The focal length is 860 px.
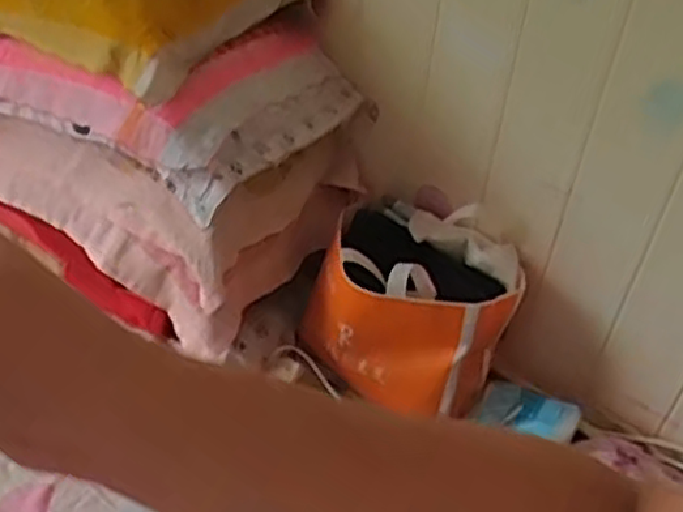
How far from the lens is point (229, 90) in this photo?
3.282 feet

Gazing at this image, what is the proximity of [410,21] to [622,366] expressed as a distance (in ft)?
1.81

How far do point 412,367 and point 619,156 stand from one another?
355mm

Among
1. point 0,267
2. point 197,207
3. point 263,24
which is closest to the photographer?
point 0,267

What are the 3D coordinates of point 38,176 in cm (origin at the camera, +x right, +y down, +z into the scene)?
(-42.5, -11.1, 119.3)

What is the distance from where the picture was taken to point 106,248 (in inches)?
45.16

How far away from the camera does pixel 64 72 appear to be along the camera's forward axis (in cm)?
104.2

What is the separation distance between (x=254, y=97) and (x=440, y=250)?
321mm

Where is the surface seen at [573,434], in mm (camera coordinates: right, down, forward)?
(303, 232, 1126)

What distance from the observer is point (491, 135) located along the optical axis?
129.2 centimetres

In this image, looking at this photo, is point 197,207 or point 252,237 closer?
point 197,207

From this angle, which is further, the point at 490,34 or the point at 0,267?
the point at 490,34

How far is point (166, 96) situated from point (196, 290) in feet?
0.86

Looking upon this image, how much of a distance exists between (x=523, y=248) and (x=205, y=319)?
427 millimetres

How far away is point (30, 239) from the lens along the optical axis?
128.1 centimetres

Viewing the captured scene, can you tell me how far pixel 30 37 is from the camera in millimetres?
1041

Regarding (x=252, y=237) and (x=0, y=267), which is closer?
(x=0, y=267)

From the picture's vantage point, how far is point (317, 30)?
1.13 meters

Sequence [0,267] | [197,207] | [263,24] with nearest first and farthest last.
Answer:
1. [0,267]
2. [197,207]
3. [263,24]

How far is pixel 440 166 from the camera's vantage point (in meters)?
1.35

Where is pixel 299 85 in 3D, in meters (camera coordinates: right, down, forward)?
(-0.054, -0.218, 1.097)

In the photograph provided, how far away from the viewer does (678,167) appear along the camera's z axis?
1014 mm

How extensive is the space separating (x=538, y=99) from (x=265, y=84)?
399 mm
